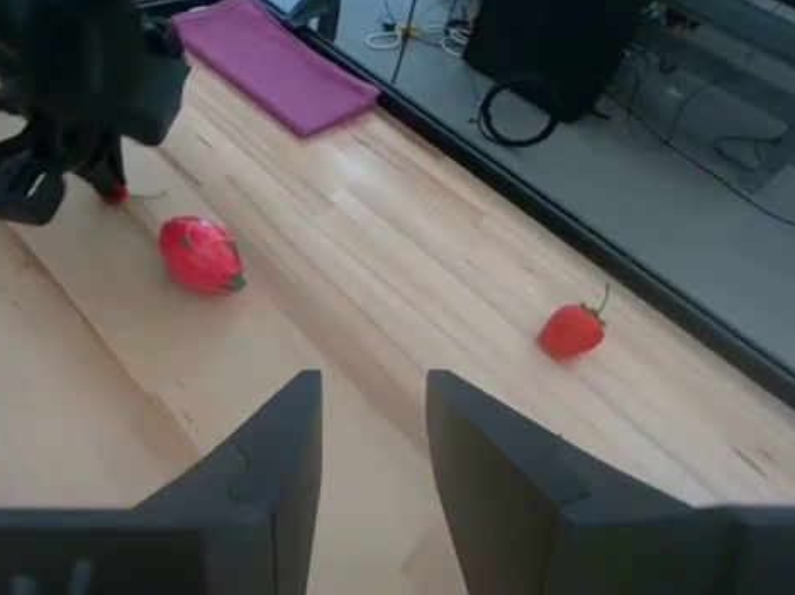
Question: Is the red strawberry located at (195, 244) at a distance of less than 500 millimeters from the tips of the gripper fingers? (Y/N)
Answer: Y

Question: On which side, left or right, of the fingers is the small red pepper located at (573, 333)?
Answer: right

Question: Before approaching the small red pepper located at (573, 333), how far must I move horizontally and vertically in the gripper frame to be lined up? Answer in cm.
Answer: right: 17.6 centimeters, down: 12.1 centimeters

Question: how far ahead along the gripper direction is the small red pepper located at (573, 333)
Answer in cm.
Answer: 28.7 centimeters

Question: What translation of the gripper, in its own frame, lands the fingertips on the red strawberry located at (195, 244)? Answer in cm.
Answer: left: 10.4 centimeters, down: 4.7 centimeters, forward: 27.0 centimeters

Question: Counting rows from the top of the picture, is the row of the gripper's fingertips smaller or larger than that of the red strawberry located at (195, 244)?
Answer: larger

